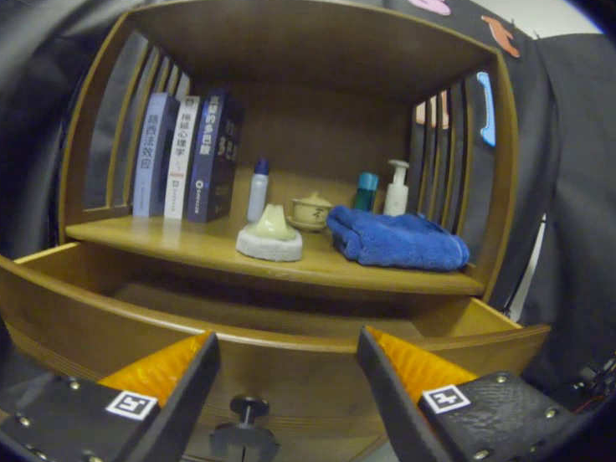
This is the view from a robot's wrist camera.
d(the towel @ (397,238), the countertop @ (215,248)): 20.9 cm
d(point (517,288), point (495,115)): 85.4 cm
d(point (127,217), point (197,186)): 13.1 cm
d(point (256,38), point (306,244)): 40.2 cm
